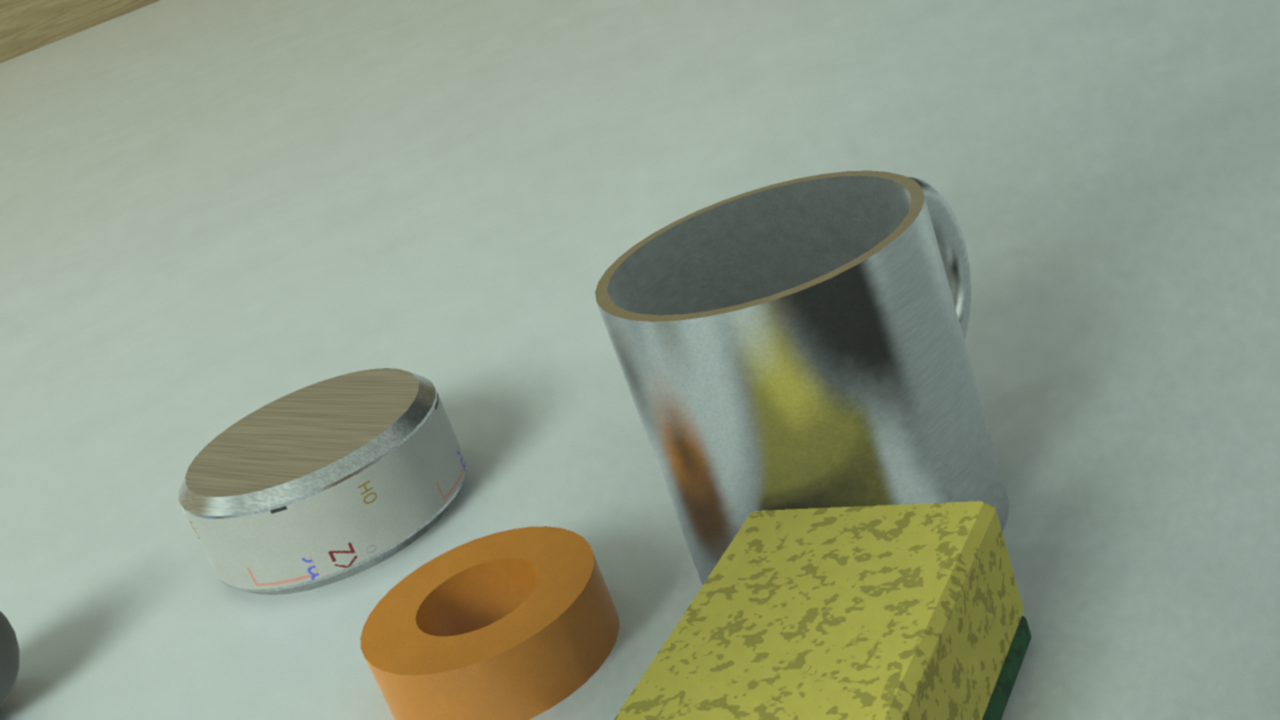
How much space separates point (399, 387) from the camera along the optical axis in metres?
0.478

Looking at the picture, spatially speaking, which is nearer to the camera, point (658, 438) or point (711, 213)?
point (658, 438)

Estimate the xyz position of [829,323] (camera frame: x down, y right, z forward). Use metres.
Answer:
(-0.008, 0.039, 0.317)

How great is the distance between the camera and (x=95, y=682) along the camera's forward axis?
0.443m

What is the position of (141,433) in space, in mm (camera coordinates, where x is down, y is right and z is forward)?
(31, -208, 637)

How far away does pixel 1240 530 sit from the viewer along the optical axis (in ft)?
1.075

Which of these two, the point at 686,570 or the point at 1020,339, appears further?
the point at 1020,339

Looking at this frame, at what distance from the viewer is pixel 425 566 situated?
0.397 meters

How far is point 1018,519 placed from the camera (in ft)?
1.181

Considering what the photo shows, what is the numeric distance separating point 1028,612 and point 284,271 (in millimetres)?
557

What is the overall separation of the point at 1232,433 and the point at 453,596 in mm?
195

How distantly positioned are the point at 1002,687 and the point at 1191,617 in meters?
0.043

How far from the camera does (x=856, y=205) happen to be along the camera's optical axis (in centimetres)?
37.3

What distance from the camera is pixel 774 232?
15.21 inches

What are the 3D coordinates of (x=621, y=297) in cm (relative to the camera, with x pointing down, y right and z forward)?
(-1.5, -0.4, 36.5)

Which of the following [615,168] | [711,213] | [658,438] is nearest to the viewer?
[658,438]

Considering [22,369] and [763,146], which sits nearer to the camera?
[763,146]

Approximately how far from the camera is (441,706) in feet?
1.152

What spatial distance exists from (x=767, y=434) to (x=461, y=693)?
0.093 metres

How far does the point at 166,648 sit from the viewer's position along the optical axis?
448mm

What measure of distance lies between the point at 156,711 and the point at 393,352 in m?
0.233

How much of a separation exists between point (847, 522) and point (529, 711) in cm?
9.1

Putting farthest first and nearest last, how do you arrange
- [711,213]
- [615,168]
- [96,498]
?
[615,168] > [96,498] > [711,213]
